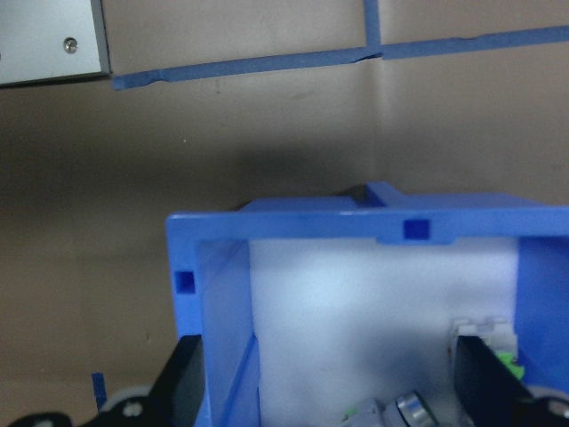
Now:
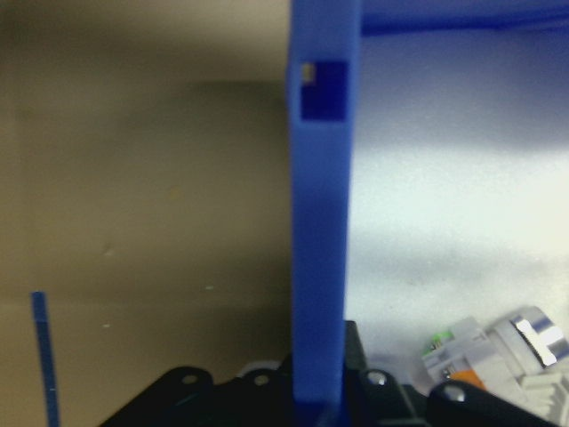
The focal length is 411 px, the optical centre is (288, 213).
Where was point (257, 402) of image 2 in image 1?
on the gripper
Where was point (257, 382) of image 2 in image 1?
on the gripper
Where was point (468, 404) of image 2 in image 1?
on the gripper
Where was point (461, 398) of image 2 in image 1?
on the gripper
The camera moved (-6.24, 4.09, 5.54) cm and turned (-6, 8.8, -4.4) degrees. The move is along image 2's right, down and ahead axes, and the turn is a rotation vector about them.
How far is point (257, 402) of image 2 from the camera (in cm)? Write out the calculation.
Match in image 1: it moves with the camera, so can't triangulate
Depth: about 10.7 cm
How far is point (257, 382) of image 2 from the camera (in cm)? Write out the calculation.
Match in image 1: it moves with the camera, so can't triangulate
Depth: about 11.4 cm
